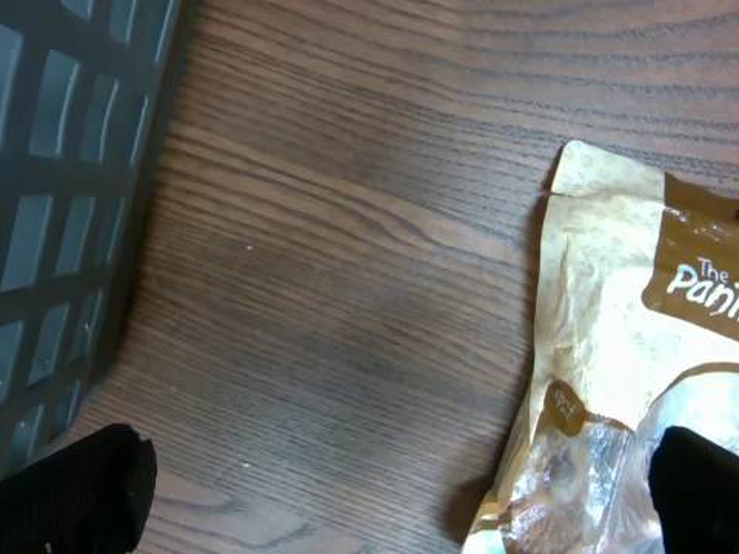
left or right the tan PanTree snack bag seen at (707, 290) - Right.
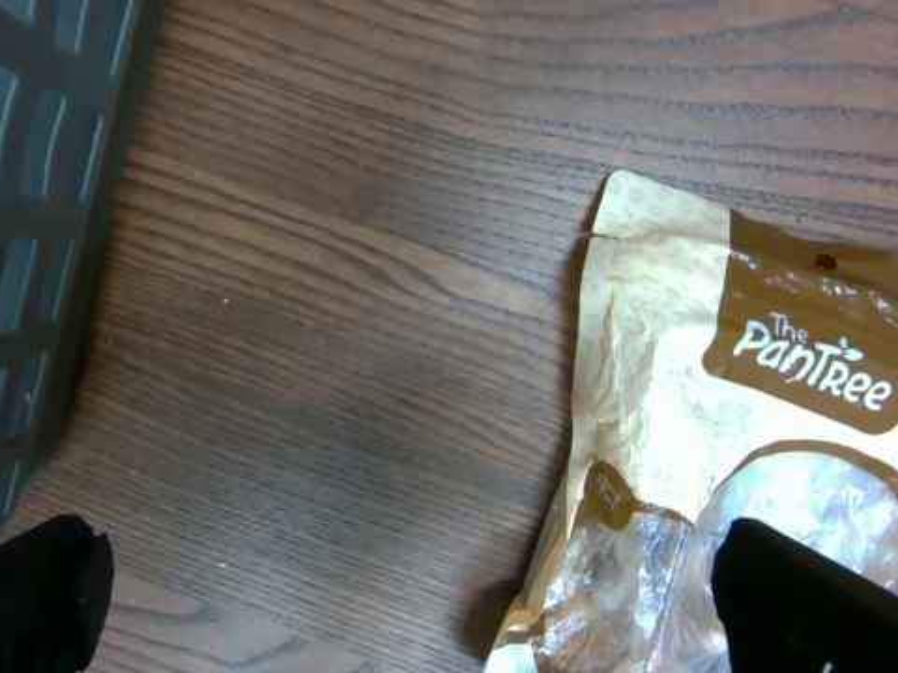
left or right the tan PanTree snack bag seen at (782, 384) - Right.
